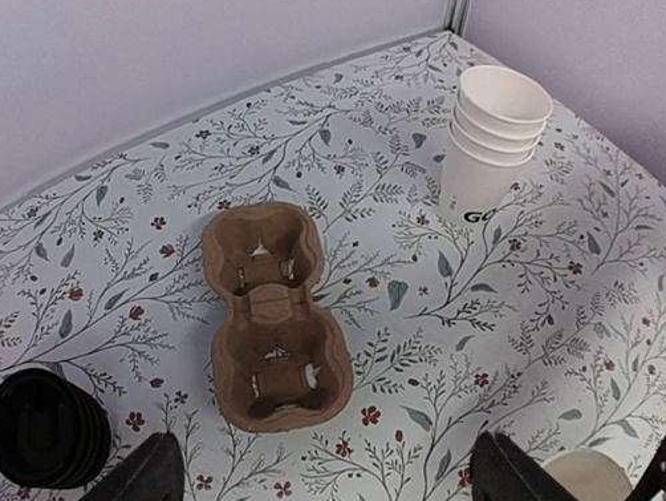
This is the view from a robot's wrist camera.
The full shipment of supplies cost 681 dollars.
Determine the distance from the cardboard carrier near [263, 316] to the spot at [573, 9]. Answer in a sentence.
In the real scene, the cardboard carrier near [263, 316] and the spot at [573, 9] are separated by 650 mm, point to point.
If I'm looking through this camera, how far away is the spot at [29, 197]? Answer in a sentence.
From the viewpoint of this photo, the spot at [29, 197] is 475 mm away.
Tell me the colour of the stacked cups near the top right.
The stacked cups are white.
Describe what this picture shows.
A two-cup cardboard carrier sits on a floral-patterned surface, with a stack of white cups behind it, black round items at the left and another white item at the lower right edge.
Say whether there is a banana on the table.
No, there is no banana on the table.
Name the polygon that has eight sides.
An octagon
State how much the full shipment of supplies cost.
681 dollars
